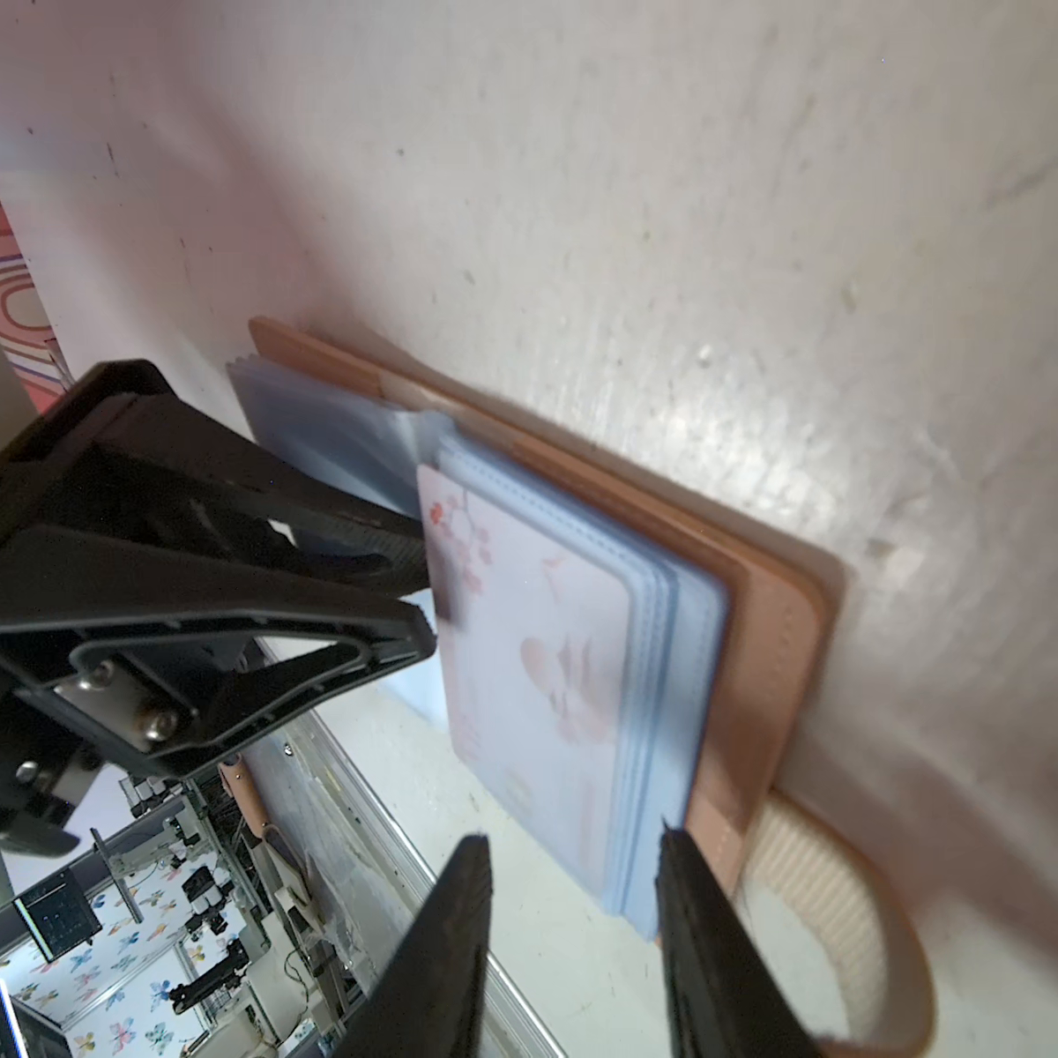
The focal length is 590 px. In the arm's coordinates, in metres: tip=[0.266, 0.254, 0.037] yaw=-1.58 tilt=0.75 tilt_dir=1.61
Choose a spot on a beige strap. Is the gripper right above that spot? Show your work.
Beige strap: pixel (844, 915)
Going straight down, the gripper lands at: (675, 769)
Offset right in the picture ≈ 0.033 m
Offset up in the picture ≈ -0.011 m
Picture right, in the arm's axes = (cos(yaw), sin(yaw)) = (cos(-1.58), sin(-1.58)) = (-0.009, -1.000)
Picture up, in the arm's axes = (-sin(yaw), cos(yaw)) = (1.000, -0.009)
Move = offset right · picture right + offset up · picture up = 0.033 · (-0.009, -1.000) + (-0.011) · (1.000, -0.009) = (-0.011, -0.033) m
New position = tip + move = (0.266, 0.254) + (-0.011, -0.033) = (0.255, 0.221) m
Distance to move = √((-0.011)² + (-0.033)²) = 0.035 m
Lined up (within 0.02 m)? 0.035 ≥ 0.02, so no
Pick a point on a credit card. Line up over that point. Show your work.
Credit card: pixel (541, 642)
Going straight down, the gripper lands at: (675, 769)
Offset right in the picture ≈ -0.034 m
Offset up in the picture ≈ 0.011 m
Picture right, in the arm's axes = (cos(yaw), sin(yaw)) = (cos(-1.58), sin(-1.58)) = (-0.009, -1.000)
Picture up, in the arm's axes = (-sin(yaw), cos(yaw)) = (1.000, -0.009)
Move = offset right · picture right + offset up · picture up = -0.034 · (-0.009, -1.000) + 0.011 · (1.000, -0.009) = (0.011, 0.034) m
New position = tip + move = (0.266, 0.254) + (0.011, 0.034) = (0.277, 0.288) m
Distance to move = √(0.011² + 0.034²) = 0.036 m
Already lined up (within 0.02 m)? 0.036 ≥ 0.02, so no
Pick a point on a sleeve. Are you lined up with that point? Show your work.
Sleeve: pixel (678, 642)
Going straight down, the gripper lands at: (675, 769)
Offset right in the picture ≈ -0.001 m
Offset up in the picture ≈ 0.028 m
Picture right, in the arm's axes = (cos(yaw), sin(yaw)) = (cos(-1.58), sin(-1.58)) = (-0.009, -1.000)
Picture up, in the arm's axes = (-sin(yaw), cos(yaw)) = (1.000, -0.009)
Move = offset right · picture right + offset up · picture up = -0.001 · (-0.009, -1.000) + 0.028 · (1.000, -0.009) = (0.028, 0.001) m
New position = tip + move = (0.266, 0.254) + (0.028, 0.001) = (0.294, 0.255) m
Distance to move = √(0.028² + 0.001²) = 0.028 m
Lined up (within 0.02 m)? 0.028 ≥ 0.02, so no
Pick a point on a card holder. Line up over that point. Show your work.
Card holder: pixel (768, 624)
Going straight down, the gripper lands at: (675, 769)
Offset right in the picture ≈ 0.012 m
Offset up in the picture ≈ 0.036 m
Picture right, in the arm's axes = (cos(yaw), sin(yaw)) = (cos(-1.58), sin(-1.58)) = (-0.009, -1.000)
Picture up, in the arm's axes = (-sin(yaw), cos(yaw)) = (1.000, -0.009)
Move = offset right · picture right + offset up · picture up = 0.012 · (-0.009, -1.000) + 0.036 · (1.000, -0.009) = (0.036, -0.012) m
New position = tip + move = (0.266, 0.254) + (0.036, -0.012) = (0.302, 0.242) m
Distance to move = √(0.036² + (-0.012)²) = 0.038 m
Already lined up (within 0.02 m)? 0.038 ≥ 0.02, so no
